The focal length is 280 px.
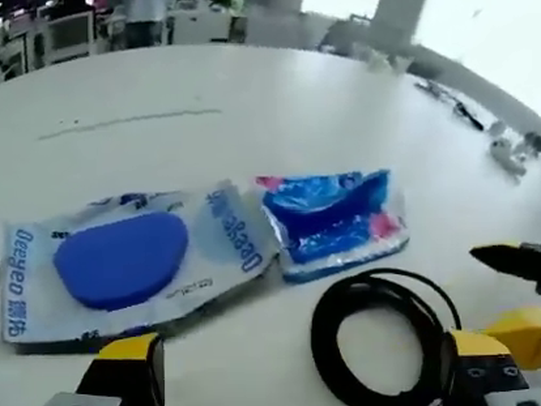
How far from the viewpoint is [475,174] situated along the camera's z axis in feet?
1.333

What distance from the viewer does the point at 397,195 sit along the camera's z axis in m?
0.278

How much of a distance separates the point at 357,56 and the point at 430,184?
1.741 m

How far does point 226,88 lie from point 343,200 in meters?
0.356

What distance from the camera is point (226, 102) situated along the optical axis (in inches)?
16.78

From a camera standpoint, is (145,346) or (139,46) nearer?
(145,346)

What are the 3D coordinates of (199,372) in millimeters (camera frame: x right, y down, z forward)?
(-44, 97, 135)

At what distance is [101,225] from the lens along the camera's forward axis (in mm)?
194

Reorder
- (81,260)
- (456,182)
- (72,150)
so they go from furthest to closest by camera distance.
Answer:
(456,182)
(72,150)
(81,260)

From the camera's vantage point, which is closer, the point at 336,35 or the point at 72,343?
the point at 72,343

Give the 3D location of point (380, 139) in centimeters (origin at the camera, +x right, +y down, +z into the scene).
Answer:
(17.7, -10.6, 41.6)

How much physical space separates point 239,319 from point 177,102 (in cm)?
35.8

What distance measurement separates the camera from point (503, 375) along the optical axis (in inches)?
2.12

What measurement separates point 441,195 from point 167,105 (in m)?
0.420

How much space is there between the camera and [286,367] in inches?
5.72

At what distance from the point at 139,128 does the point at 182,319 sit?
270mm

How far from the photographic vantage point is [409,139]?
1.467ft

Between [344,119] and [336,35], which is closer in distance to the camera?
[344,119]

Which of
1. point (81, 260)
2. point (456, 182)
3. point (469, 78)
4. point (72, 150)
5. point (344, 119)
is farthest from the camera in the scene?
point (469, 78)

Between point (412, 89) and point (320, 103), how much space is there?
0.592m

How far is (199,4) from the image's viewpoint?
413.7cm

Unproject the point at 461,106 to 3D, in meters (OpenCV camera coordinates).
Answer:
(0.667, -0.358, 0.768)

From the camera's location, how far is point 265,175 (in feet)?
0.943
